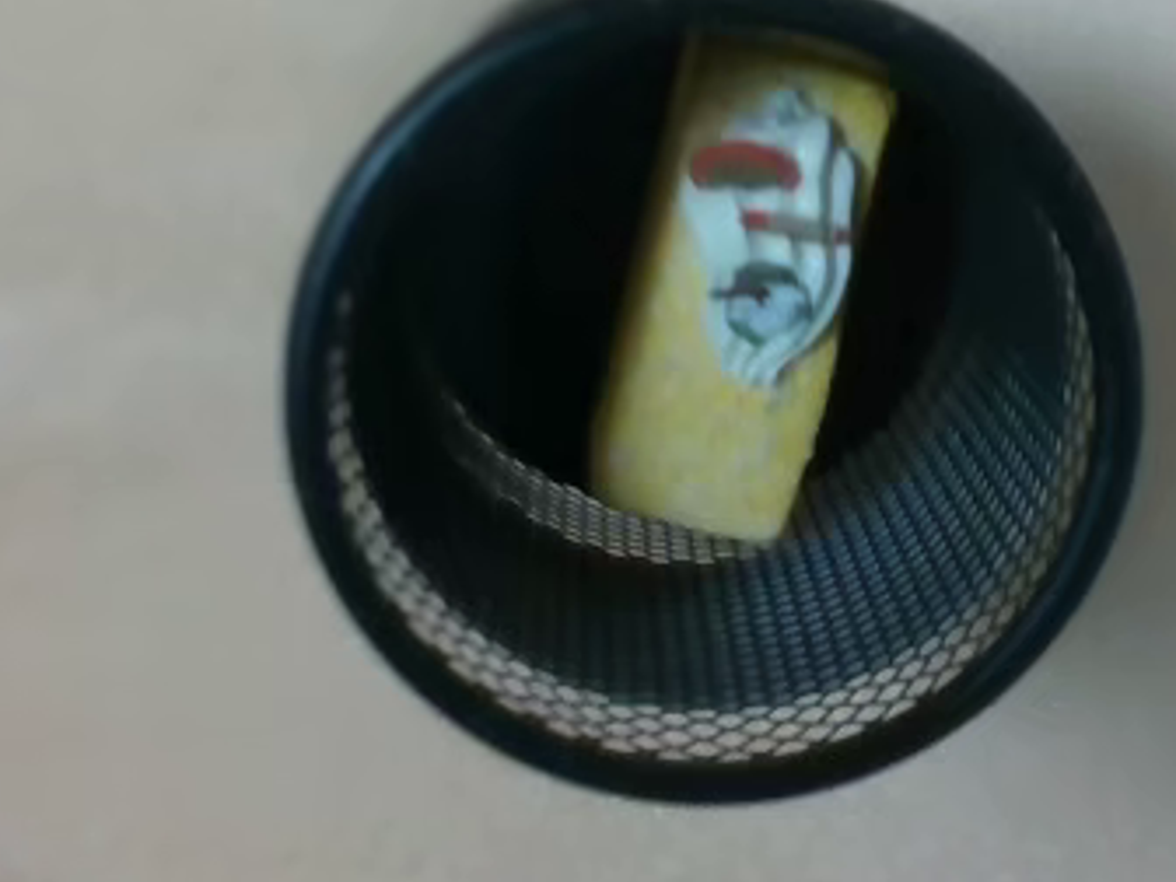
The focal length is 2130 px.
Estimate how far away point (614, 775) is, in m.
0.230
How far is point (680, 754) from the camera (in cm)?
23.3
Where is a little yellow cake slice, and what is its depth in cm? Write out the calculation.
Location: (726, 351)
Edges: (637, 261), (838, 309)
Apparent size = sqrt((838 - 637)^2 + (309 - 261)^2) = 207 px
Real size: about 2.6 cm
Depth = focal length * real size / apparent size = 2130 * 2.6 / 207 = 26.8 cm
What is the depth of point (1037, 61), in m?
0.307
